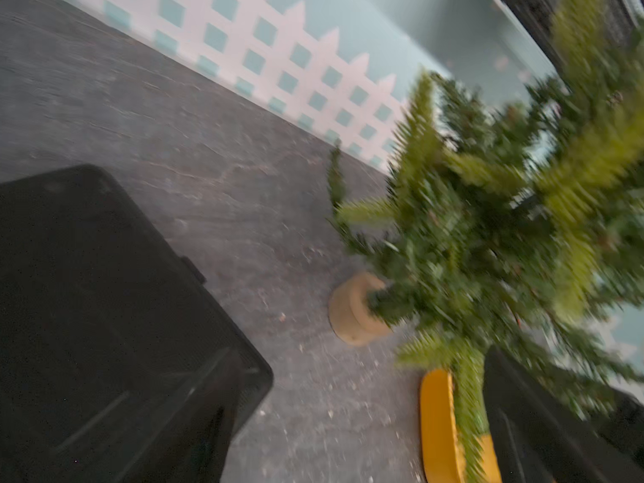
Along the viewing direction, how far away is the spot at <403, 435>?
a. 16.3 cm
b. 34.9 cm
b. 34.9 cm

how far behind the spot at <535, 475>, depth-wise, is the spot at <311, 253>?
a. 62.7 cm
b. 114.7 cm
c. 34.3 cm
c. 34.3 cm

For this image, determine the depth of the spot at <335, 412>.
a. 17.0 cm
b. 111.2 cm
c. 31.8 cm
d. 59.4 cm
c. 31.8 cm

Distance between the spot at <140, 350> and the spot at <441, 248> please
a. 42.3 cm
b. 21.0 cm
c. 85.3 cm
b. 21.0 cm

